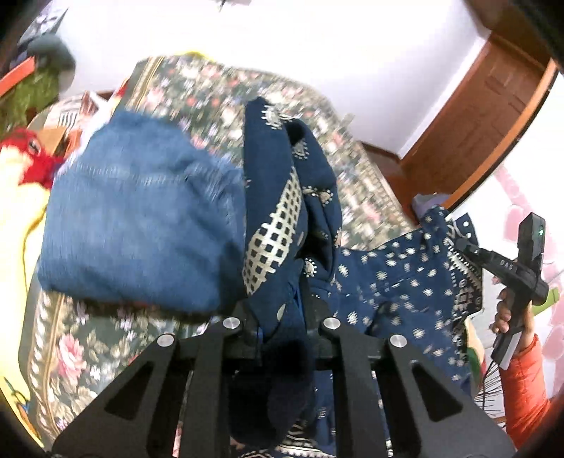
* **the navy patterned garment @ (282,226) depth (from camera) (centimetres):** 8.7
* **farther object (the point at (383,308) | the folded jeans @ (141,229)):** point at (383,308)
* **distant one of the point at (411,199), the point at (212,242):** point at (411,199)
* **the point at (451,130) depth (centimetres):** 138.4
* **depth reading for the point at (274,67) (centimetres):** 111.3
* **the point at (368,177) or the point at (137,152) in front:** point at (137,152)
